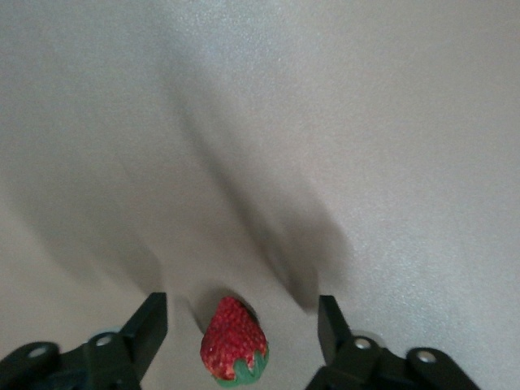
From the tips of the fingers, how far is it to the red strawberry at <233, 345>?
0.021 m

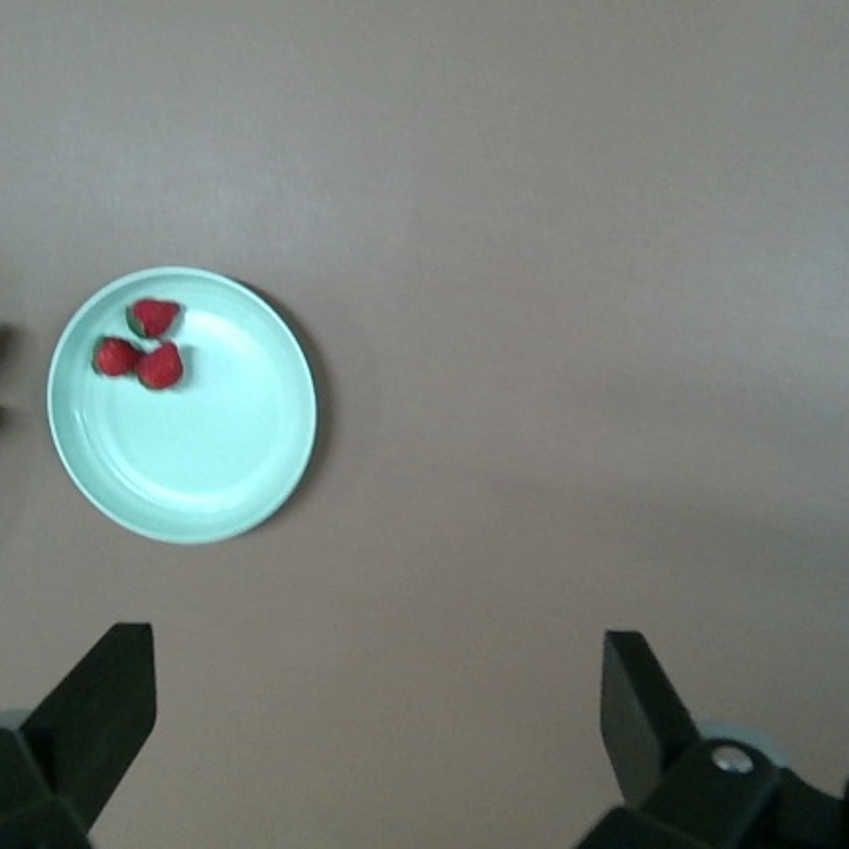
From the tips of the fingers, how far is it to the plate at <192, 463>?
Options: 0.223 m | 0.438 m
0.438 m

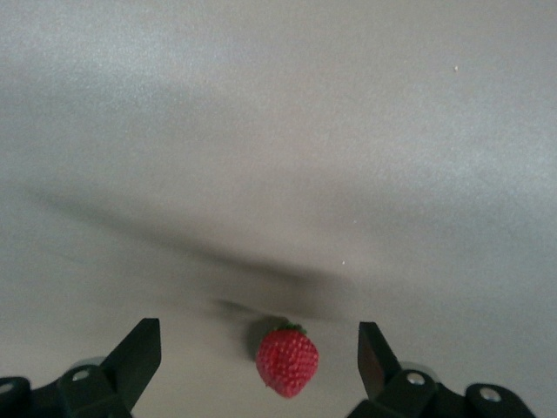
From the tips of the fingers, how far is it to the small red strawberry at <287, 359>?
0.017 m

